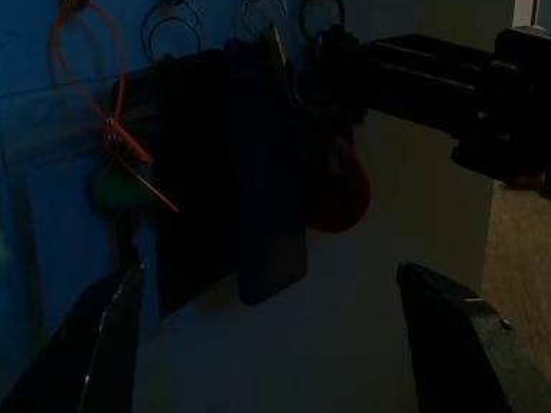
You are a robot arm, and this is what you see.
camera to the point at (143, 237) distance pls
Approximately 22.2 cm
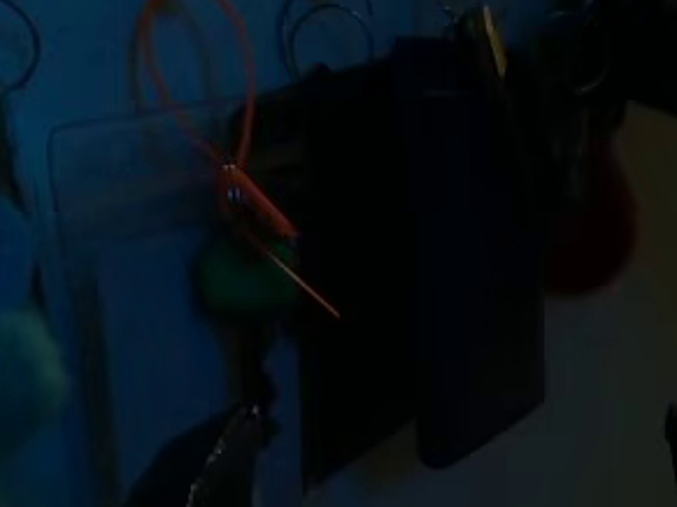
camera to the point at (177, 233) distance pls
Approximately 20.6 cm
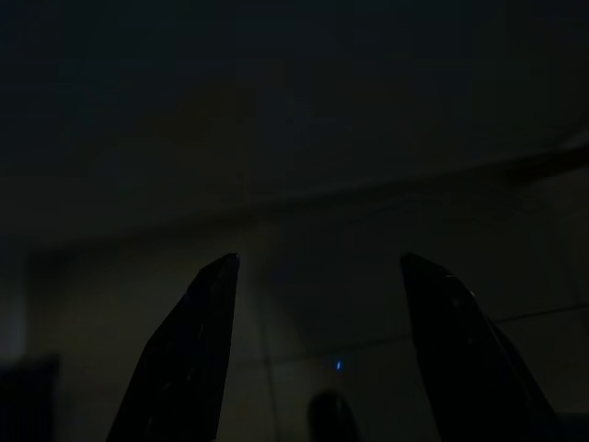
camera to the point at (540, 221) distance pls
Approximately 85.1 cm
